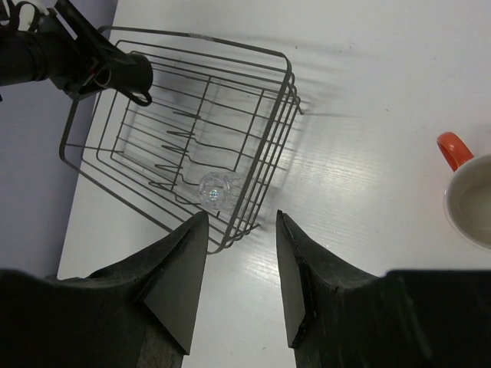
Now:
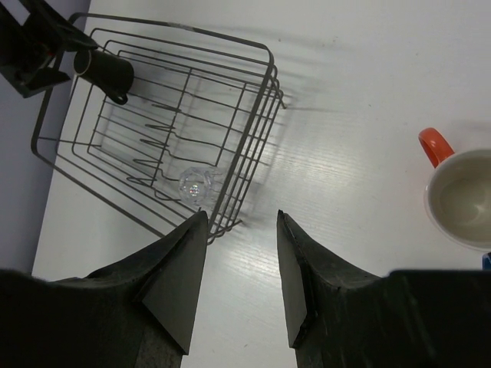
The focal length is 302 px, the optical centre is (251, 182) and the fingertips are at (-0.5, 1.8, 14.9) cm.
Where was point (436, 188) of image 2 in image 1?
[455, 192]
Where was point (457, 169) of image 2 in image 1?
[477, 172]
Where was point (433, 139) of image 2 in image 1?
[451, 143]
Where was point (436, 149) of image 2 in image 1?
[454, 153]
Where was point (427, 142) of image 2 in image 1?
[446, 146]
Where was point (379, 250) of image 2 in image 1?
[397, 255]
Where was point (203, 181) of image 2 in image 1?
[222, 186]
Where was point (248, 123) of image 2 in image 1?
[267, 129]
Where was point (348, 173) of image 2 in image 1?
[366, 178]
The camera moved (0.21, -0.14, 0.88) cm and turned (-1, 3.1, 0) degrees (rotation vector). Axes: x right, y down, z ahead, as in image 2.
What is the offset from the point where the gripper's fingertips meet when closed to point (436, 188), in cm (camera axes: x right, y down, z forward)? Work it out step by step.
Same point in image 1: (455, 192)
Lens distortion: small
Without the rotation = (455, 192) rotated by (1, -3.1, 0) degrees = (432, 186)
Disparity in x = 432 - 436 = -4 px, too small to triangulate
Depth ≈ 27.7 cm
Right of the camera ≈ 17.2 cm
Down from the camera ≈ 0.5 cm
Offset = (right, down, depth) - fingertips = (17.2, 0.5, 27.7) - (-0.5, 1.8, 14.9) = (17.7, -1.3, 12.8) cm
Between the fingers? no
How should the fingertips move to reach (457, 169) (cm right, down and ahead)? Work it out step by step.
Same point in image 1: (477, 172)
Lens distortion: small
Without the rotation = (477, 172) rotated by (1, -3.1, 0) degrees = (453, 167)
Disparity in x = 453 - 457 = -4 px, too small to triangulate
Depth ≈ 26.9 cm
Right of the camera ≈ 18.6 cm
Down from the camera ≈ -1.2 cm
Offset = (right, down, depth) - fingertips = (18.6, -1.2, 26.9) - (-0.5, 1.8, 14.9) = (19.1, -3.0, 12.0) cm
Between the fingers? no
